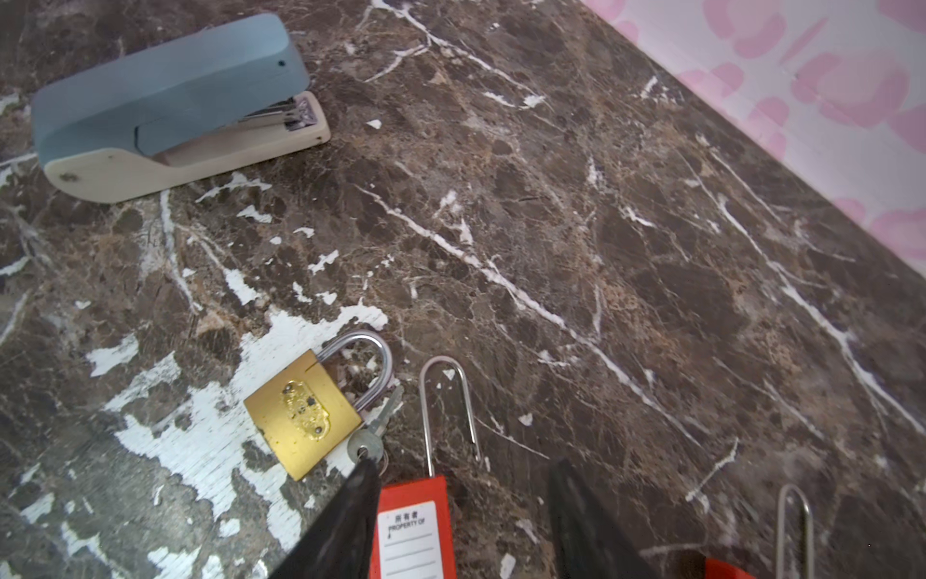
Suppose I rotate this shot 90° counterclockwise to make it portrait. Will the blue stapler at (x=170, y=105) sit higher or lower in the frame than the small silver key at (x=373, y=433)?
lower

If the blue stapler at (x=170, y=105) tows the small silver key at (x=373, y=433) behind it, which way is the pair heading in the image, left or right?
left

